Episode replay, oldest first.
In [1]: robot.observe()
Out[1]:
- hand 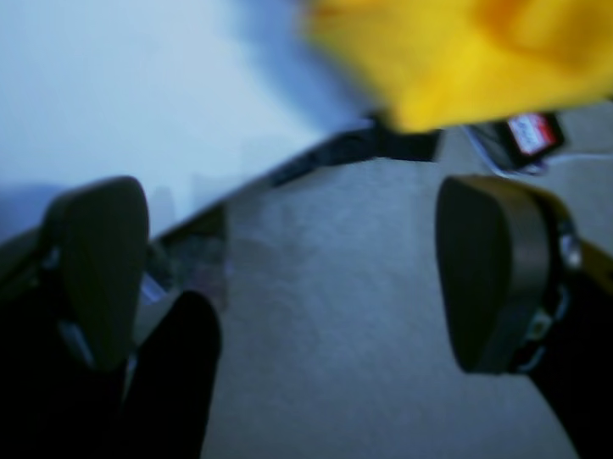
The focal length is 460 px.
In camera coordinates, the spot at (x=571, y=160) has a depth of 86 centimeters.
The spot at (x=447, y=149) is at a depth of 81 centimeters.
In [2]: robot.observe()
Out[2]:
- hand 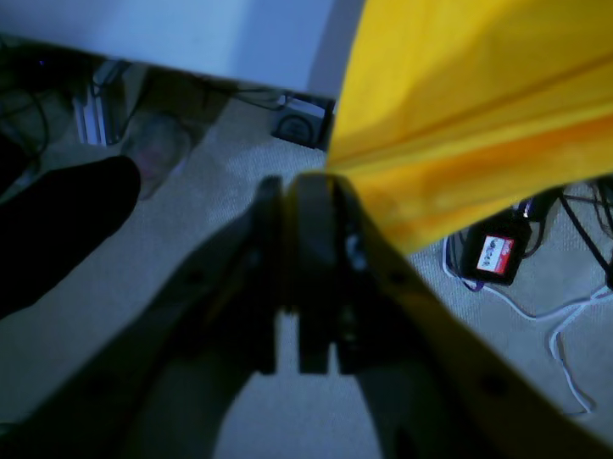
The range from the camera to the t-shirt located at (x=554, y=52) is 13 centimeters.
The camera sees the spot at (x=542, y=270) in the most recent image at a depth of 89 centimeters.
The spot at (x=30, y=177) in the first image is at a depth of 16 centimeters.
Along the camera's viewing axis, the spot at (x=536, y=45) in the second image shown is 13 centimeters out.
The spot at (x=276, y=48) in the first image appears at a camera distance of 14 centimeters.
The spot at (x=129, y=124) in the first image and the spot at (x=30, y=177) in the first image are 4 centimeters apart.
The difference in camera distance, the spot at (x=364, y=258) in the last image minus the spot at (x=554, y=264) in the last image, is -79 centimeters.
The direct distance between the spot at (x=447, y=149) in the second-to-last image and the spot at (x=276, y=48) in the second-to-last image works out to 72 centimeters.
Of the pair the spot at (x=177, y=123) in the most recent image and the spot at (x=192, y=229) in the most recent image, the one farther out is the spot at (x=192, y=229) in the most recent image.
